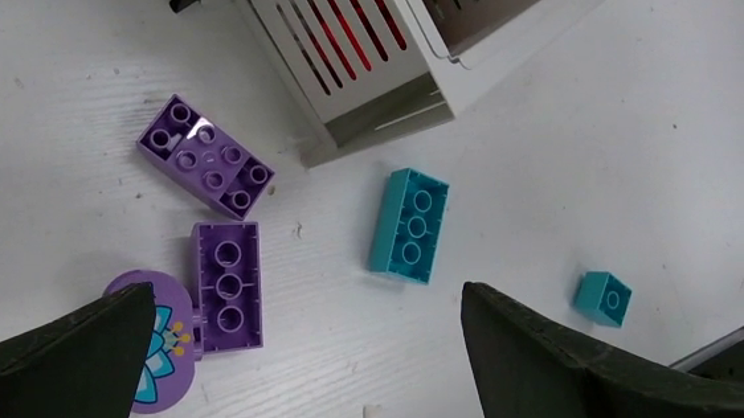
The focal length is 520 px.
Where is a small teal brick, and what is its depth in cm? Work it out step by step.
Location: (604, 298)
Edge pixels: (576, 289), (628, 306)
Apparent size = √((628 − 576)² + (306 − 289)²) = 55 px
Physical size ≈ 4.0 cm
Depth = focal length × physical size ÷ apparent size = 520 × 4.0 ÷ 55 = 37.8 cm
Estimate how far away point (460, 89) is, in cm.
18.6
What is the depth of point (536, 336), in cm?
9.9
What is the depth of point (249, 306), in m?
0.265
